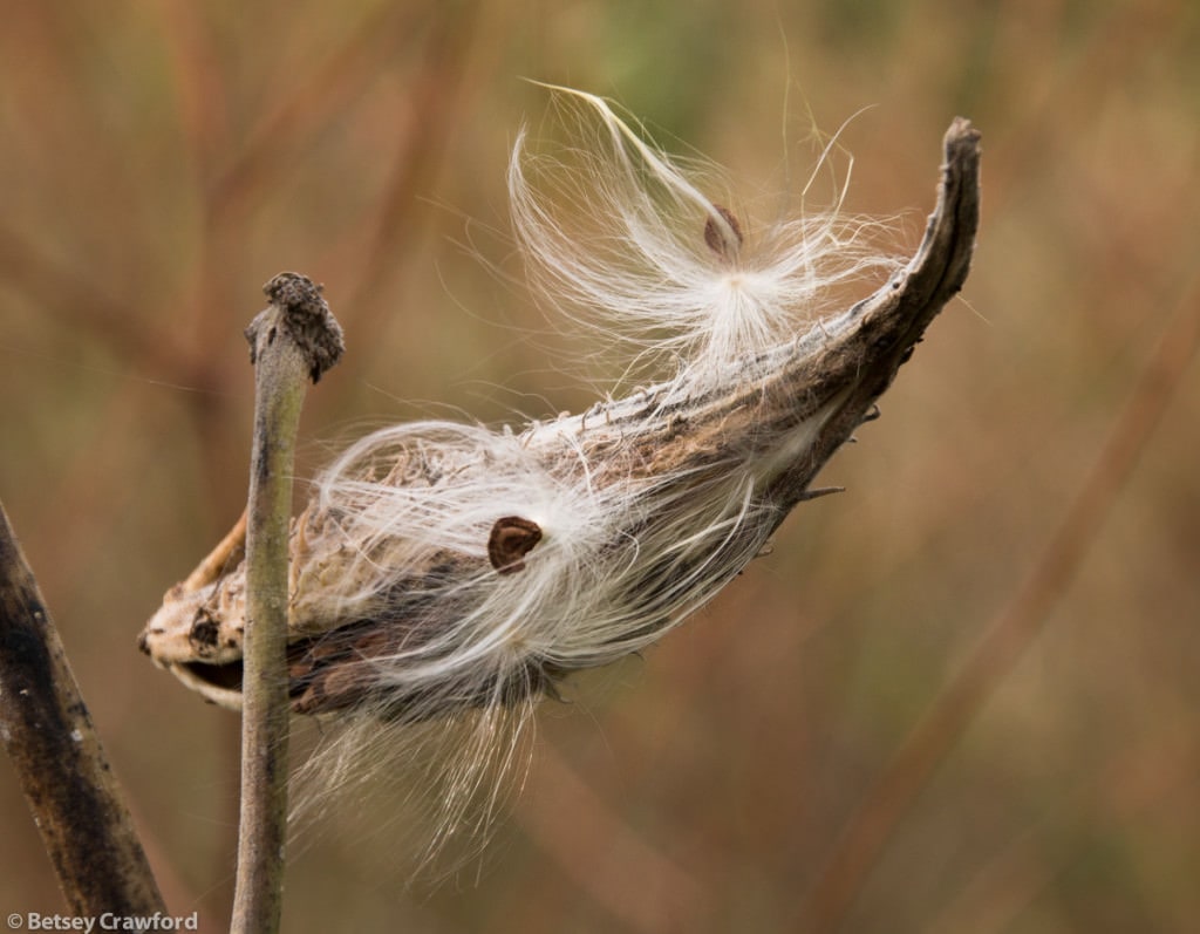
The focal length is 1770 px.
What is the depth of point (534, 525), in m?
0.167
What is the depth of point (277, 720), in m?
0.166
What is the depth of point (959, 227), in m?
0.145
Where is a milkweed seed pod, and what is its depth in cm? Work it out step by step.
Location: (597, 483)
Edges: (225, 704), (975, 135)
Span in pixels = sqrt((975 - 225)**2 + (704 - 135)**2) = 941 px
Real span ~ 9.4 cm
Distance from the camera = focal length * real span / span in pixels = 1770 * 9.4 / 941 = 17.7 cm
